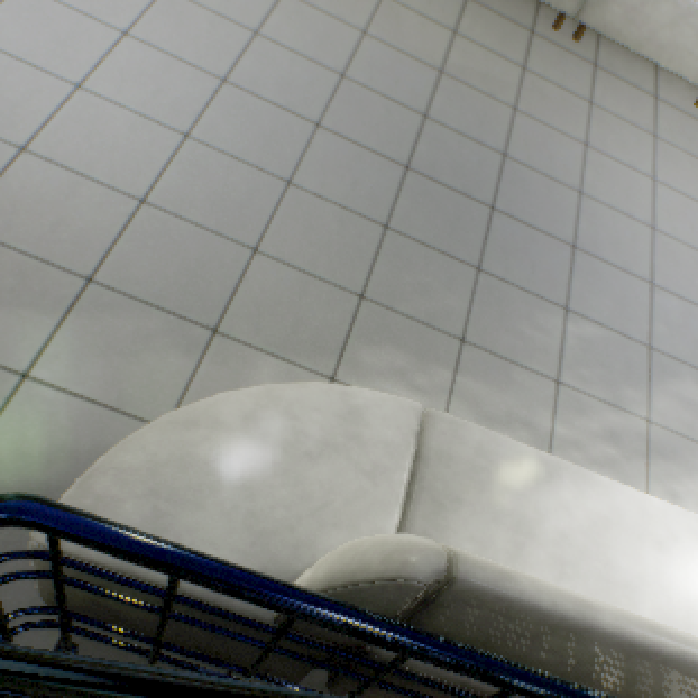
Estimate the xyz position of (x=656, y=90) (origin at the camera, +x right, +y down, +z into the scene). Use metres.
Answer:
(2.25, -1.82, 5.43)

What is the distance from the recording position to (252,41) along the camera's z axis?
4.20m

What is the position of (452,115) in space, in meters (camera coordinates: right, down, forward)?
(0.62, -1.30, 4.39)

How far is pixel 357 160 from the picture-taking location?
3.87m

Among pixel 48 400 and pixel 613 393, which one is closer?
pixel 48 400

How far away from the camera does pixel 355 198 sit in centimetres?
369

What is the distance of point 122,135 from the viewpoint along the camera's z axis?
11.3ft

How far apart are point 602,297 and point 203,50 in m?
2.41

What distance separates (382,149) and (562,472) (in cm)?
231

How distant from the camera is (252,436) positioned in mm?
1954

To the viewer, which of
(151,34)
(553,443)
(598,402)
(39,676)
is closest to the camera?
(39,676)

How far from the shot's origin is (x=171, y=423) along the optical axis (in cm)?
195

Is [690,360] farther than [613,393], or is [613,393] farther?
[690,360]

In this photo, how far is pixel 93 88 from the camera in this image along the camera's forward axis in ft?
11.8

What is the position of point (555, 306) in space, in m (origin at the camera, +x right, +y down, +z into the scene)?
(1.06, -0.20, 3.67)

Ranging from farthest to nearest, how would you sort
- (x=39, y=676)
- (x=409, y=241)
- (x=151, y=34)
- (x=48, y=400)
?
(x=151, y=34)
(x=409, y=241)
(x=48, y=400)
(x=39, y=676)

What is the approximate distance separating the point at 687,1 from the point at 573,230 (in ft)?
6.90

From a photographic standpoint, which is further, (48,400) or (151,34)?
(151,34)

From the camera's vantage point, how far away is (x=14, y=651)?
1043 millimetres

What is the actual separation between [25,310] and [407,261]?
1.67m

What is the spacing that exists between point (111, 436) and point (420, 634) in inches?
60.3

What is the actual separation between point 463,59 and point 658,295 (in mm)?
1956

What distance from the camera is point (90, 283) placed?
2.91 m
